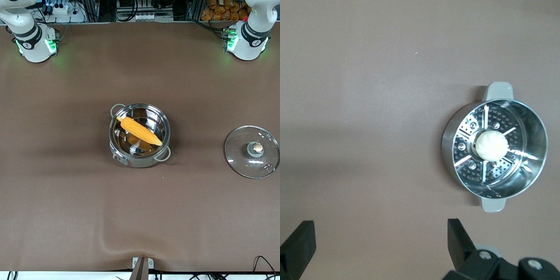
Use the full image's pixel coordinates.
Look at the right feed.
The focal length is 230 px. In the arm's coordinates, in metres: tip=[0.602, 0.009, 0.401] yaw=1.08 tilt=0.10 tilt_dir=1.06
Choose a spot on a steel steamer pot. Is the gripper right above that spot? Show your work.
Steel steamer pot: pixel (451, 160)
Where the gripper would land: (374, 146)
Gap right in the picture ≈ 0.172 m
Gap up in the picture ≈ -0.029 m
Picture right, in the arm's axes = (cos(yaw), sin(yaw)) = (cos(1.08), sin(1.08)) = (0.471, 0.882)
Picture up, in the arm's axes = (-sin(yaw), cos(yaw)) = (-0.882, 0.471)
Move = gap right × picture right + gap up × picture up = 0.172 × (0.471, 0.882) + (-0.029) × (-0.882, 0.471) = (0.107, 0.138) m
New position = tip + move = (0.602, 0.009) + (0.107, 0.138) = (0.709, 0.147) m
Length of the move = √(0.107² + 0.138²) = 0.175 m
Lined up (within 0.02 m)? 0.175 ≥ 0.02, so no
